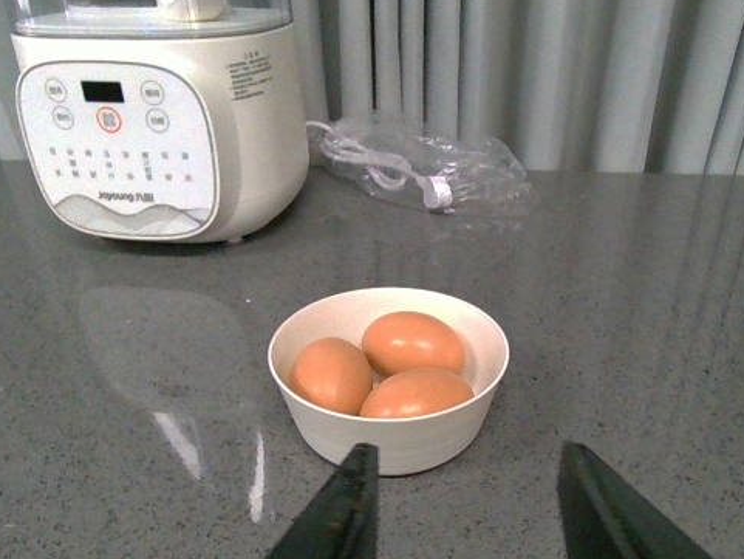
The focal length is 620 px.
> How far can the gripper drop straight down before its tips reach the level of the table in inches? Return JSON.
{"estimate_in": 5.7}
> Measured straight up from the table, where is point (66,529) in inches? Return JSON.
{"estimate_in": 0.0}
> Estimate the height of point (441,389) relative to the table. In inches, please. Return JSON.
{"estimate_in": 1.7}
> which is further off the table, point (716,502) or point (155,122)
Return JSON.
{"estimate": "point (155,122)"}
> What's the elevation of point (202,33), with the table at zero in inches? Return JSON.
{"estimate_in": 6.7}
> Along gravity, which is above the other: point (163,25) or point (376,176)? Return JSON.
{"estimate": "point (163,25)"}
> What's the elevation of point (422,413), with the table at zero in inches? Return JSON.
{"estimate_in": 1.6}
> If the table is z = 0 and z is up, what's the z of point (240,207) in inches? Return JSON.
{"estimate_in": 1.7}
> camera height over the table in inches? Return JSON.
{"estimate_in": 8.5}
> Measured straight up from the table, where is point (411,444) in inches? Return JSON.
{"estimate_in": 1.1}
